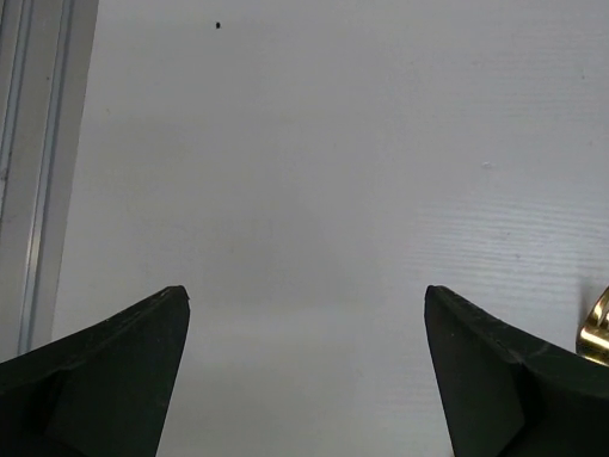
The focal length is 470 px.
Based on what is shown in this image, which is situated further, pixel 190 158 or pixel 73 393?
pixel 190 158

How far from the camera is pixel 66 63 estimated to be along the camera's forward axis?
325mm

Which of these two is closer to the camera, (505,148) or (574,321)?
(574,321)

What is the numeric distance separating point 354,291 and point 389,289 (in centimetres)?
2.0

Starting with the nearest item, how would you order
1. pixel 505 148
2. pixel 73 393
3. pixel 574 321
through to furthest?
pixel 73 393
pixel 574 321
pixel 505 148

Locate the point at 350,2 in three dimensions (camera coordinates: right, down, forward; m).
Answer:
(0.029, -0.142, 0.297)

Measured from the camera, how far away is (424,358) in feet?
0.815

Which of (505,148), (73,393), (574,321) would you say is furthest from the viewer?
(505,148)

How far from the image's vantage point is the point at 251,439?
248 mm

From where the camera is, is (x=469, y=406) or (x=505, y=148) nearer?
(x=469, y=406)

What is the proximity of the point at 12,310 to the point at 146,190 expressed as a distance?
0.116m

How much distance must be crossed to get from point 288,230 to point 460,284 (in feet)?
0.332

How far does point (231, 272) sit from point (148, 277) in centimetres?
4.8

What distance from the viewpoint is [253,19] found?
301 millimetres

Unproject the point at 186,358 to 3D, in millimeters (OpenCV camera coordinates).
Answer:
(-65, 73, 260)

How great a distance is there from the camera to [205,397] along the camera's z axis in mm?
254

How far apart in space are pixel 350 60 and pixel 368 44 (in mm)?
15

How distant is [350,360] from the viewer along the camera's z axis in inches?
9.90

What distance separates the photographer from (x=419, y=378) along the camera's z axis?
0.808 feet

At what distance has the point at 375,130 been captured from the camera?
27.8 centimetres

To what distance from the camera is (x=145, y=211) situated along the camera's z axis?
0.280 metres

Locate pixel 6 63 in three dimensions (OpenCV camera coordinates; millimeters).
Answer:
(-207, -114, 333)
